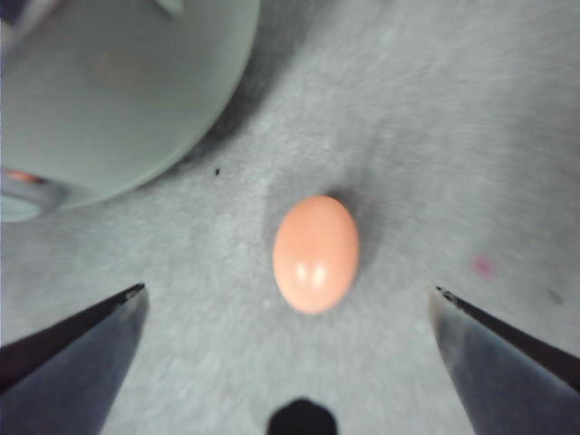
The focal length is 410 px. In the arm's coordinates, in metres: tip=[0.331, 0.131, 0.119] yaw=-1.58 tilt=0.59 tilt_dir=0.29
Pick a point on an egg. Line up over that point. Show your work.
Egg: pixel (314, 258)
Where the gripper would land: (322, 295)
Offset right in the image ≈ -0.003 m
Offset up in the image ≈ 0.018 m
Image right, in the arm's axes = (cos(yaw), sin(yaw)) = (cos(-1.58), sin(-1.58)) = (-0.009, -1.000)
Image up, in the arm's axes = (-sin(yaw), cos(yaw)) = (1.000, -0.009)
Move = offset right × image right + offset up × image up = -0.003 × (-0.009, -1.000) + 0.018 × (1.000, -0.009) = (0.018, 0.003) m
Target = tip + move = (0.331, 0.131) + (0.018, 0.003) = (0.349, 0.134) m
Distance to move = √(0.018² + 0.003²) = 0.018 m
Already lined up (within 0.02 m)? 0.018 < 0.02, so yes
